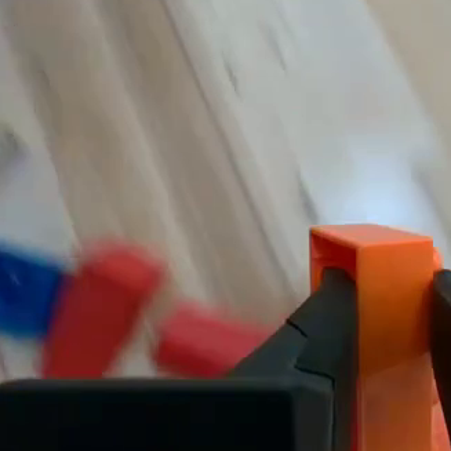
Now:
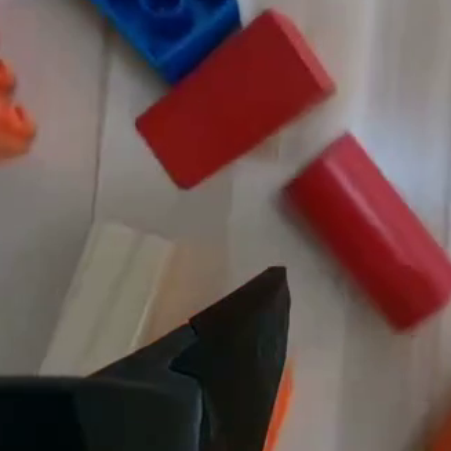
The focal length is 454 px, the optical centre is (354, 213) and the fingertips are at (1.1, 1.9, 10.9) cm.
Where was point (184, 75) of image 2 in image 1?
[47, 323]
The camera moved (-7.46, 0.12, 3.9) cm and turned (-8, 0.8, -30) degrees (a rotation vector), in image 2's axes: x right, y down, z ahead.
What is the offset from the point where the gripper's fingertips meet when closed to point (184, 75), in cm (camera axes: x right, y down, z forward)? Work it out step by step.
Match in image 1: (47, 323)
Lens distortion: small
With the camera's turn undone = (47, 323) rotated by (8, -0.8, 30) degrees = (40, 91)
Disparity in x = 40 − 184 = -144 px
Pixels from centre = 40 − 354 = -314 px
Depth = (focal length × move right − pixels from centre × move ahead) ÷ disparity = (454 × (-7.46) − (-314) × 3.9) ÷ (-144) = (-3386.84 − (-1224.6)) ÷ (-144) = -2162.24 ÷ (-144) = 15.0 cm
Right of the camera = (x − centre x) × depth ÷ focal length = (184 − 354) × 15.0 ÷ 454 = -5.6 cm
Down from the camera = (y − centre y) × depth ÷ focal length = (75 − 213) × 15.0 ÷ 454 = -4.6 cm
From the fingertips = (right, down, depth) − fingertips = (-5.6, -4.6, 15.0) − (1.1, 1.9, 10.9) = (-6.7, -6.5, 4.1) cm
Is that point where the fingertips would close? no
